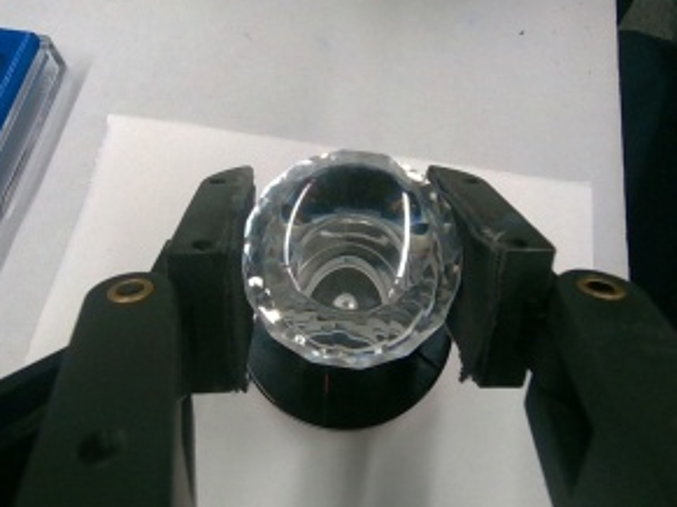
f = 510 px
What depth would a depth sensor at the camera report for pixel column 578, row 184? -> The depth at pixel column 578, row 184 is 15.4 cm.
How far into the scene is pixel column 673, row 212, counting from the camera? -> The estimated depth of pixel column 673, row 212 from the camera is 20.6 cm.
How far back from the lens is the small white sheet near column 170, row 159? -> The estimated depth of the small white sheet near column 170, row 159 from the camera is 15.1 cm.
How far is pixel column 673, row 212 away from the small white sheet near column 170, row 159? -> Pixel column 673, row 212 and the small white sheet near column 170, row 159 sit about 19.3 cm from each other.
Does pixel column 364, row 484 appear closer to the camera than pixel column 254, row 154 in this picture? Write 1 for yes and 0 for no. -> 1
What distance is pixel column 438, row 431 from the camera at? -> Pixel column 438, row 431 has a depth from the camera of 12.9 cm.
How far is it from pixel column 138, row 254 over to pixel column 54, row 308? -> Taking depth into account, pixel column 138, row 254 and pixel column 54, row 308 are 2.7 cm apart.
